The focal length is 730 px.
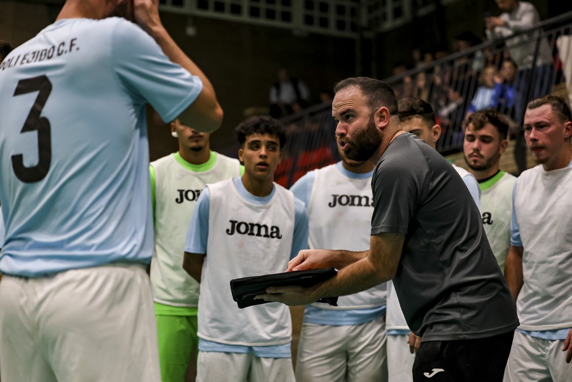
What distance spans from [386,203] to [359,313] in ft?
6.98

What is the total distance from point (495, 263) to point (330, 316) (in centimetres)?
209

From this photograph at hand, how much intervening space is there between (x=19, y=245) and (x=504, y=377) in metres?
3.85

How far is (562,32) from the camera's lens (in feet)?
29.4

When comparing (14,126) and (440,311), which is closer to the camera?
(14,126)

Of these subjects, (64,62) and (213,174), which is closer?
(64,62)

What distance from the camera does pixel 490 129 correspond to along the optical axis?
17.5ft

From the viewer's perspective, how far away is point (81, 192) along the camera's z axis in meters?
2.41

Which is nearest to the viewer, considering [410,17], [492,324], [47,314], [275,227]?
[47,314]

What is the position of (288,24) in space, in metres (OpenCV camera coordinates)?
(0.07, -3.85, 16.98)

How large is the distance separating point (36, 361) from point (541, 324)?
327 centimetres

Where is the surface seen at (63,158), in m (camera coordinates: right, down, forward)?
(-0.73, -0.11, 2.42)

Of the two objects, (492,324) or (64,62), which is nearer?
(64,62)

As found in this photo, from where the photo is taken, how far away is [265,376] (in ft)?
15.5

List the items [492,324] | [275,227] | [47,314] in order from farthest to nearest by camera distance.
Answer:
1. [275,227]
2. [492,324]
3. [47,314]

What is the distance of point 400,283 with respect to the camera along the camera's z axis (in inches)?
129

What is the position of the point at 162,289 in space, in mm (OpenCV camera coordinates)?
(-889, 709, 5285)

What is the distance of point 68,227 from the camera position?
2.40 meters

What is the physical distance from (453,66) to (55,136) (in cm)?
956

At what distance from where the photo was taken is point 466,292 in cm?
313

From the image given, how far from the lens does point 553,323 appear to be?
453cm

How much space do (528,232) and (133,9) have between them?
3.12m

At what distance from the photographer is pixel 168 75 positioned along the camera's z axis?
97.7 inches
